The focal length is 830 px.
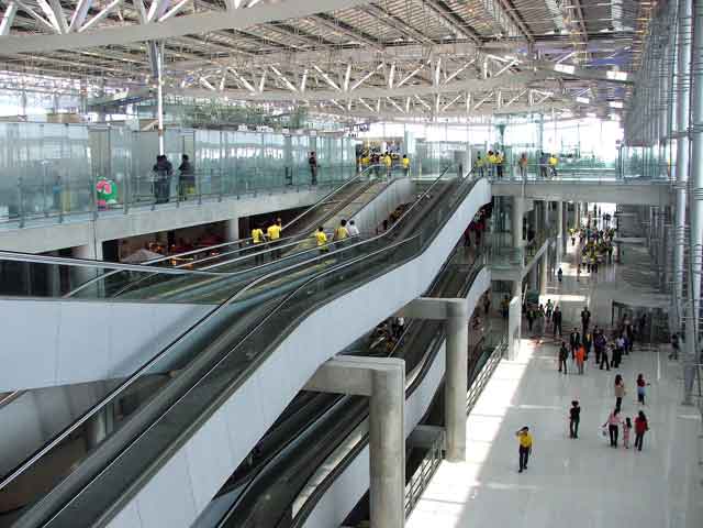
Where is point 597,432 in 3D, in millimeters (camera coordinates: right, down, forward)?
(5900, 4052, 19828)

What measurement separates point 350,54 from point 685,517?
91.8ft

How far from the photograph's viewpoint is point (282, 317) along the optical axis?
1130 cm

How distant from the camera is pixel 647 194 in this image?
28.4 meters

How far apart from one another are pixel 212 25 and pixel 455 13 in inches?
575

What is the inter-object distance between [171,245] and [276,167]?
430 centimetres

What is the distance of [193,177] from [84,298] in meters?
10.8

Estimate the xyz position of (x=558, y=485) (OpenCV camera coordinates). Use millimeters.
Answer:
(4160, 4447, 16578)

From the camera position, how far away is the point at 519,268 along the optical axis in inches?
1190

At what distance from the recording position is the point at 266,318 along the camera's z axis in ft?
35.9

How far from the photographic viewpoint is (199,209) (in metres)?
19.6

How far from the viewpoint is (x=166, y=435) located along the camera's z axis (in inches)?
311

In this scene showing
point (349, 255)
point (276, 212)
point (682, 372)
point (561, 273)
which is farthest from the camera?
point (561, 273)

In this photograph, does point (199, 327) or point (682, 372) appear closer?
point (199, 327)

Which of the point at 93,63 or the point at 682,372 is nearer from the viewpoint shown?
the point at 682,372

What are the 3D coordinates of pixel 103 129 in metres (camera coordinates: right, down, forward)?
(-5.23, -2.84, 17.44)

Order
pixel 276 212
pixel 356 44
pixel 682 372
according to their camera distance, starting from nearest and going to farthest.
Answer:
pixel 682 372 < pixel 276 212 < pixel 356 44

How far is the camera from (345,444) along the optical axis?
15.5 m

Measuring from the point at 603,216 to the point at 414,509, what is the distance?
65458 millimetres

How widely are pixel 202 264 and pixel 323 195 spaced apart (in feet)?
44.3

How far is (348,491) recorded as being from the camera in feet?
46.2

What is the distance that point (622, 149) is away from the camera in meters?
31.1
